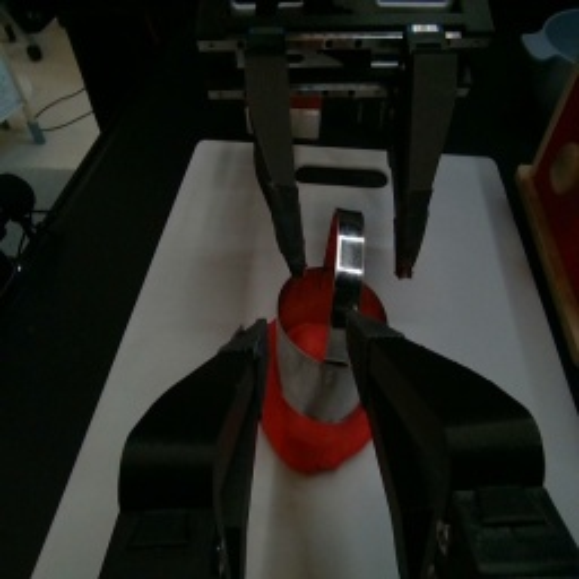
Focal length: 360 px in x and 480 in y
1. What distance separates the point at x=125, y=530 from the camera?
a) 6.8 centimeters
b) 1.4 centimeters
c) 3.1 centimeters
a
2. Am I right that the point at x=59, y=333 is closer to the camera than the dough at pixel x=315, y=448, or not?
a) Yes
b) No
b
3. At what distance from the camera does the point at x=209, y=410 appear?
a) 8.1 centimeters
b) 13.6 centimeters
a
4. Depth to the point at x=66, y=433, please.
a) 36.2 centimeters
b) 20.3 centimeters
b
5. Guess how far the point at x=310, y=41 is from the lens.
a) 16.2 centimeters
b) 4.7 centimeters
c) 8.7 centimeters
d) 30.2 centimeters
a
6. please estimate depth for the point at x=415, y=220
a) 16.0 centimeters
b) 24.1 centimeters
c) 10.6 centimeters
a
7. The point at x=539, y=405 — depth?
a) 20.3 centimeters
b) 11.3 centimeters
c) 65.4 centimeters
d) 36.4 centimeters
a
